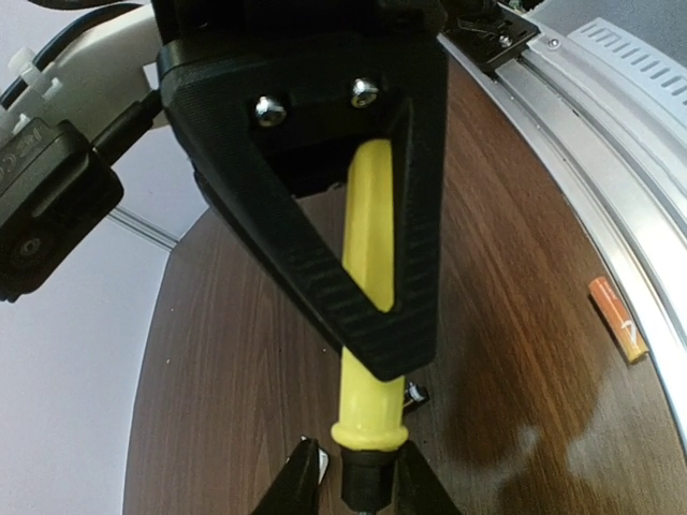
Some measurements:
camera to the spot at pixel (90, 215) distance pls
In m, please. 0.083 m.
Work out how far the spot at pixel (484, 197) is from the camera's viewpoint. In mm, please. 225 mm.
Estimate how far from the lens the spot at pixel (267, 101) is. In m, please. 0.068 m.
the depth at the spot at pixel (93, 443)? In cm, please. 47.9 cm.
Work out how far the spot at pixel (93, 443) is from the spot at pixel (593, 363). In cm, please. 71.9 cm.
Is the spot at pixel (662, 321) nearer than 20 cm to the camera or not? Yes.
